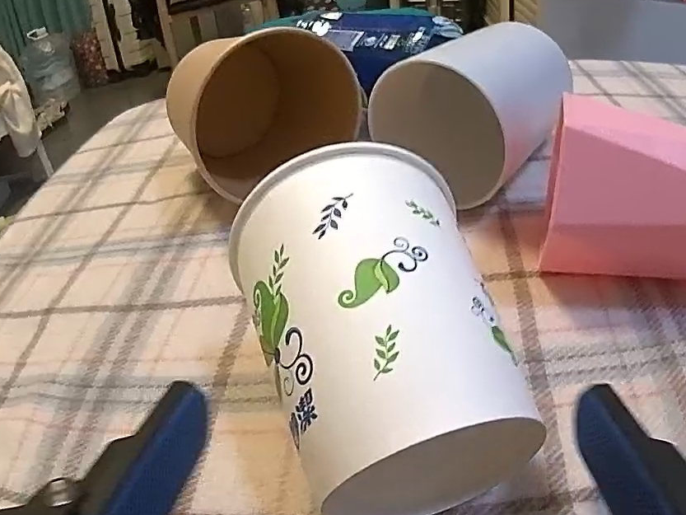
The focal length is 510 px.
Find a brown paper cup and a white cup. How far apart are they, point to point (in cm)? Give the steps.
Brown paper cup: pixel (265, 96), depth ≈ 29.3 cm
White cup: pixel (402, 390), depth ≈ 9.1 cm
Difference in the image plane ≈ 14.3 cm
Depth difference = 29.3 - 9.1 = 20.2 cm
Straight-line distance = sqrt(difference in the image plane^2 + depth difference^2) = sqrt(14.3^2 + 20.2^2) = 24.7 cm
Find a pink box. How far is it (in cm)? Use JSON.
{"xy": [645, 197], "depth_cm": 15.1}
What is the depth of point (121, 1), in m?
2.188
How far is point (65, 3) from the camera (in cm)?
254.4
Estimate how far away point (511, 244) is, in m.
0.208
